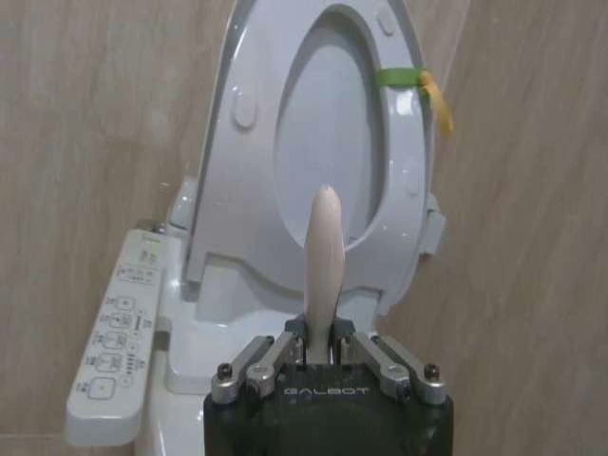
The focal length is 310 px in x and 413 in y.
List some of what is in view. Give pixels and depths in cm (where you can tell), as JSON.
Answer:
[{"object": "pale handle", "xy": [323, 247]}, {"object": "lid", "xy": [284, 143], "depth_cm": 52.2}]

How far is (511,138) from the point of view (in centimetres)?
74.9

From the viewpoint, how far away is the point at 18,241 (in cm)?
65.9

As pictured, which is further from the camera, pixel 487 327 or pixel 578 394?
pixel 487 327

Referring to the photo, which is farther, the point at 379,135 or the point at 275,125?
the point at 379,135

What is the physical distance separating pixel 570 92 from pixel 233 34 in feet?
2.300

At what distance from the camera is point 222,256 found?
0.463 m

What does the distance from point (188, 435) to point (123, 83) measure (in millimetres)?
584

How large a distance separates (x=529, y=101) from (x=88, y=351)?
921mm

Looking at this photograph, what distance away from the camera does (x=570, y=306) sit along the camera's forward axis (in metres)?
0.593

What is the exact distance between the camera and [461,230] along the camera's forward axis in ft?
2.740

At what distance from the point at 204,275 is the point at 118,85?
43.7 cm

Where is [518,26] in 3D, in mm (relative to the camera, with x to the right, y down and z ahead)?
(543, -395, 777)

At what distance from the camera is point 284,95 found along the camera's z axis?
1.681 feet

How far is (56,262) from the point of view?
2.245ft

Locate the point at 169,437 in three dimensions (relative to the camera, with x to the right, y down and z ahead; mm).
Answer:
(-161, 182, 361)

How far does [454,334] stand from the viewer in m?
0.808

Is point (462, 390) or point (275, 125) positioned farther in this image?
point (462, 390)
